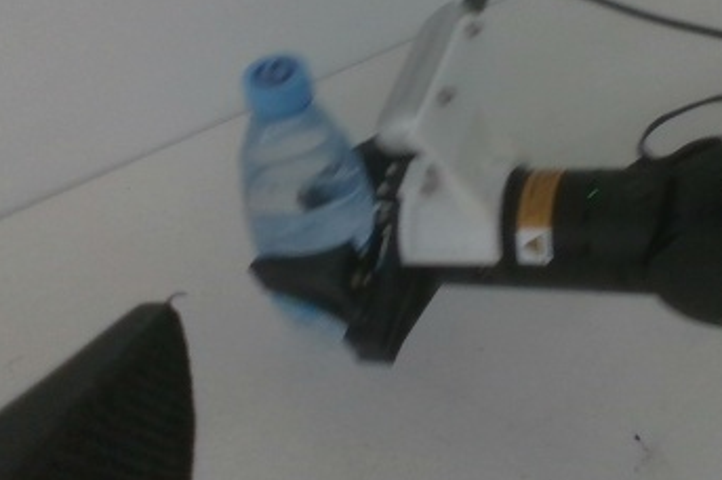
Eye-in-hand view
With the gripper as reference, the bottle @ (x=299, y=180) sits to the left.
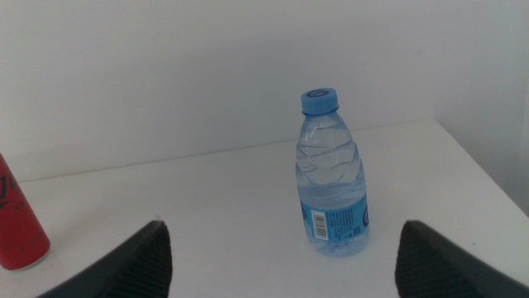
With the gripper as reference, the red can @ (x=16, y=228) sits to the left.
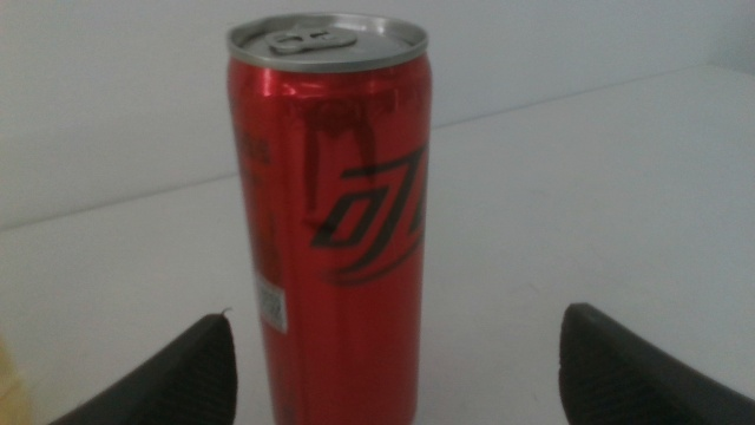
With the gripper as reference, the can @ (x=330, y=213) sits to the left.
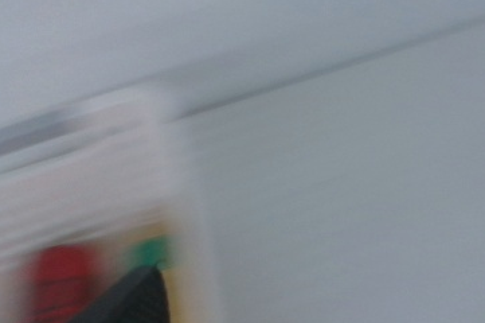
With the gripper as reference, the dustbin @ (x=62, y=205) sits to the left.
